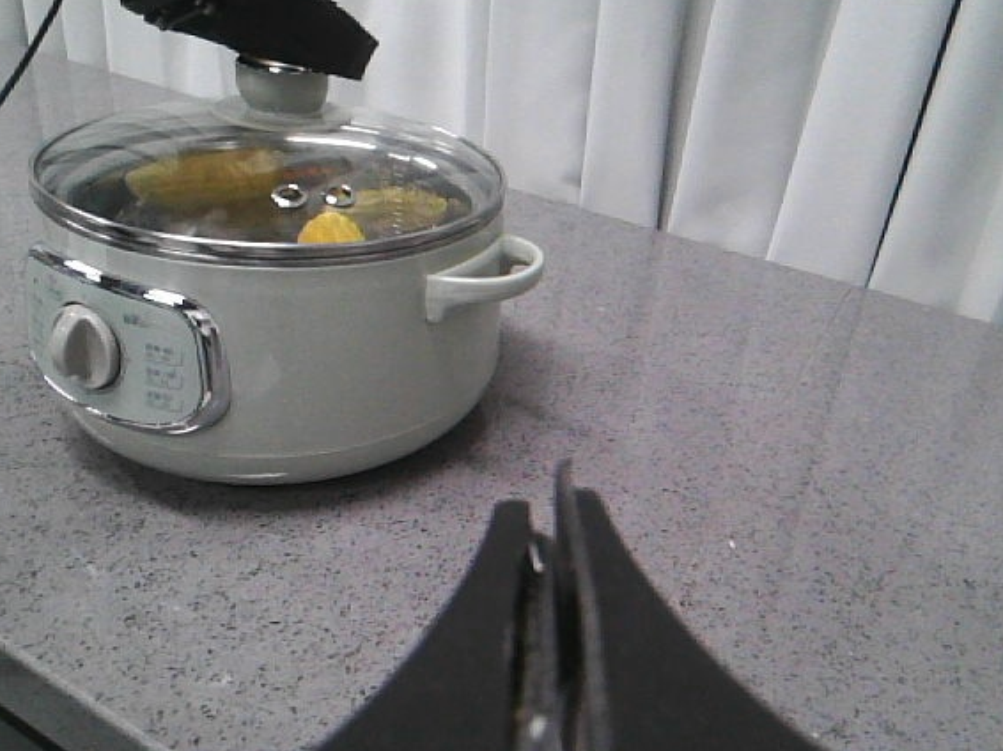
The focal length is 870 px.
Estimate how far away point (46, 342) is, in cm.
40.5
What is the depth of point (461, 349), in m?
0.45
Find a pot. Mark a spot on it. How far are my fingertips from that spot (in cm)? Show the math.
Where the fingertips would meet: at (556, 564), depth: about 11.7 cm
Pot: at (273, 273), depth: about 37.0 cm
Ahead = object depth - fingertip depth = 37.0 - 11.7 = 25.3 cm
Right of the fingertips: about -11.3 cm
Down from the fingertips: about -5.4 cm
Distance = sqrt(ahead^2 + right^2 + down^2) = sqrt(25.3^2 + (-11.3)^2 + (-5.4)^2) = 28.2 cm
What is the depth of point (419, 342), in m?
0.42
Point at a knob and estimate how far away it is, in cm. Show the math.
Pixel: (84, 346)
Edge pixels: (53, 326), (117, 369)
Size in pixels = sqrt((117 - 53)^2 + (369 - 326)^2) = 77 px
True size: about 3.4 cm
Depth = focal length * true size / size in pixels = 870 * 3.4 / 77 = 38.4 cm
